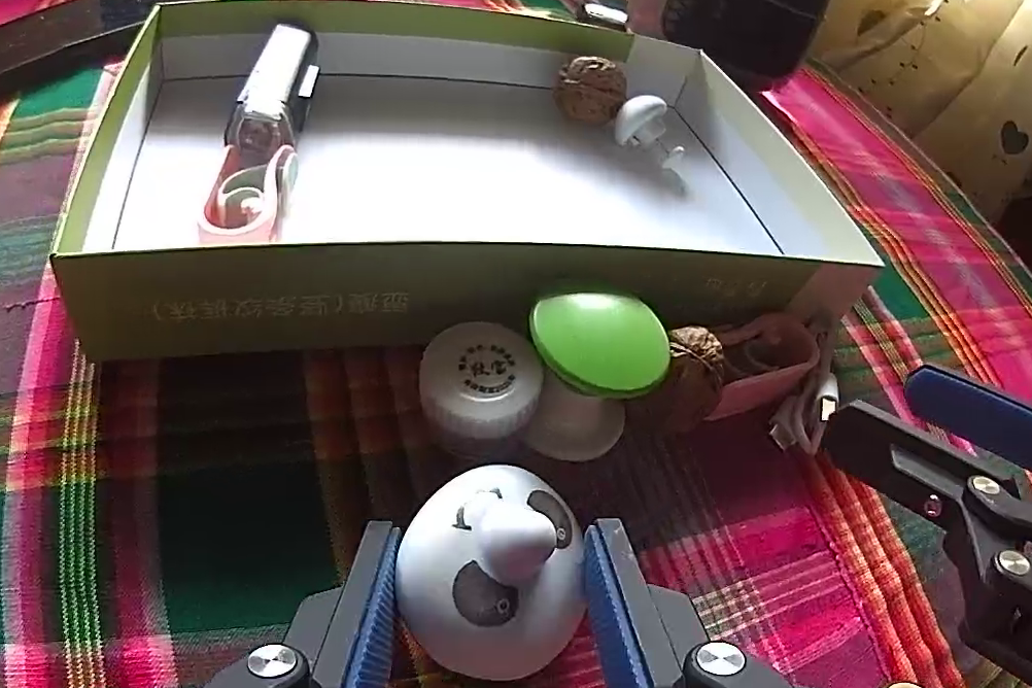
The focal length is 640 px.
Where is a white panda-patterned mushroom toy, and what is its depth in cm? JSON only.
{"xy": [492, 585], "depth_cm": 10.8}
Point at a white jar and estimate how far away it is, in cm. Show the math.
Pixel: (482, 379)
Endpoints: (481, 322), (481, 451)
Apparent size = 451 - 322 = 129 px
True size ≈ 2.9 cm
Distance = focal length * true size / apparent size = 640 * 2.9 / 129 = 14.4 cm
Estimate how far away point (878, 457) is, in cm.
13.3
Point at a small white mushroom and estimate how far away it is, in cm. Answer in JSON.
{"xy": [647, 122], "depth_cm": 23.2}
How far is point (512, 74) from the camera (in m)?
0.25
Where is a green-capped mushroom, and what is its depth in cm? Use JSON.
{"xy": [600, 343], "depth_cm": 13.5}
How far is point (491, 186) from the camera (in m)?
0.21
